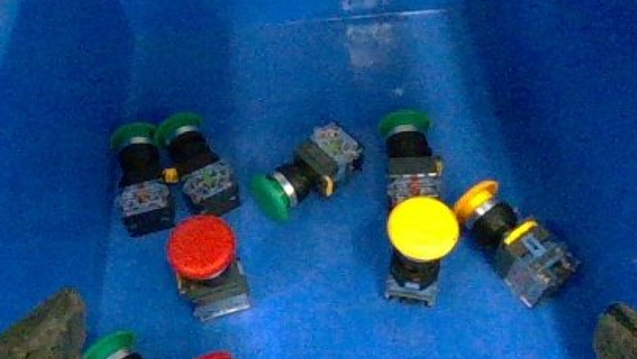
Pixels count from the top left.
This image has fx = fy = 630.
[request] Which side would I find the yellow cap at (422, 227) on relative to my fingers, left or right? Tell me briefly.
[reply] Right, I think.
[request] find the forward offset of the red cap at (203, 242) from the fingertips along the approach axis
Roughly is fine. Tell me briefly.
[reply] 223 mm.
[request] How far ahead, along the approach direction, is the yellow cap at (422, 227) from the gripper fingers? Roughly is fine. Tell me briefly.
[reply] About 219 mm, forward only.
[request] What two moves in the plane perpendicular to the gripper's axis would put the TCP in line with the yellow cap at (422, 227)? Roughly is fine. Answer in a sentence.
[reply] You'd move 75 mm to the right and 135 mm down.
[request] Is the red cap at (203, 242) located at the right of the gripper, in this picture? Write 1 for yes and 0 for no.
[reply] 0
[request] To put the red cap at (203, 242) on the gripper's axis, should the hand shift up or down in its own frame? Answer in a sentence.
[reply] In the gripper frame, the vertical direction toward the red cap at (203, 242) is down.
